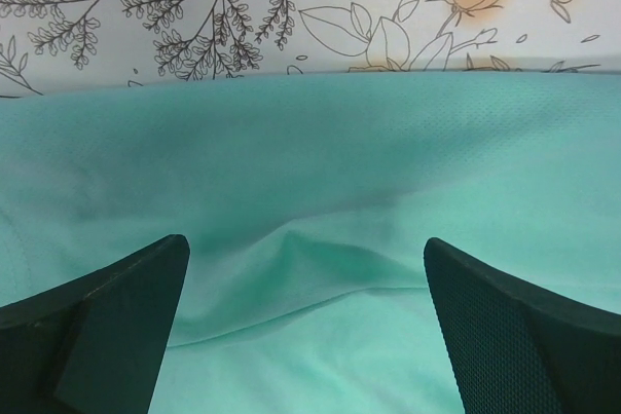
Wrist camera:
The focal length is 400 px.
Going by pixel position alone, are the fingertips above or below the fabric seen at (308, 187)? below
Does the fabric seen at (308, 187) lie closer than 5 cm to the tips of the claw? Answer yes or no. yes
